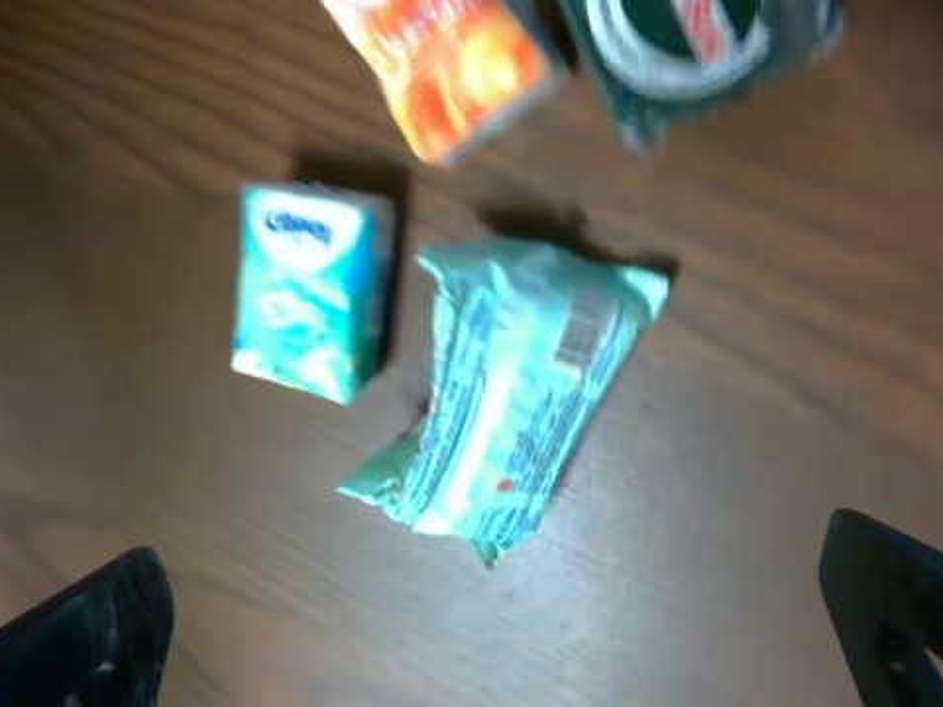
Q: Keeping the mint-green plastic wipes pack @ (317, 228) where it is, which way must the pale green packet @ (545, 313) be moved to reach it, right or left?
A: left
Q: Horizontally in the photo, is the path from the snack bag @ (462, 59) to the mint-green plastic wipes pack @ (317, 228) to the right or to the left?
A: left
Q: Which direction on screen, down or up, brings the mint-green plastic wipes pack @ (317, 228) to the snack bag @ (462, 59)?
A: up
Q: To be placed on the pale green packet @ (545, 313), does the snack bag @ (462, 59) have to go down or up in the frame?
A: down
